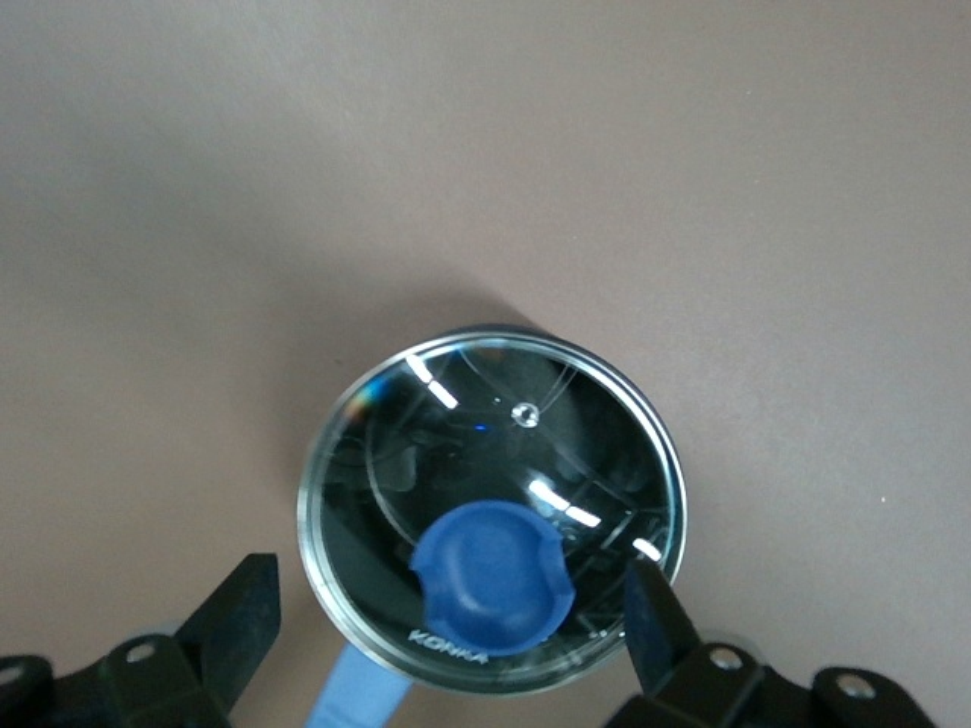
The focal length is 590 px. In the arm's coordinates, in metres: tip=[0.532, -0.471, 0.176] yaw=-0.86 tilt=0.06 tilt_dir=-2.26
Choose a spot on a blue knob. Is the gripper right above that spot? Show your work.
Blue knob: pixel (489, 577)
Where the gripper would land: (460, 519)
Gap right in the picture ≈ 0.011 m
Gap up in the picture ≈ -0.021 m
Picture right, in the arm's axes = (cos(yaw), sin(yaw)) = (cos(-0.86), sin(-0.86)) = (0.652, -0.758)
Picture up, in the arm's axes = (-sin(yaw), cos(yaw)) = (0.758, 0.652)
Move = gap right · picture right + gap up · picture up = 0.011 · (0.652, -0.758) + (-0.021) · (0.758, 0.652) = (-0.009, -0.022) m
Target = tip + move = (0.532, -0.471) + (-0.009, -0.022) = (0.523, -0.493) m
Length of the move = √((-0.009)² + (-0.022)²) = 0.024 m
Lined up (within 0.02 m)? 0.024 ≥ 0.02, so no
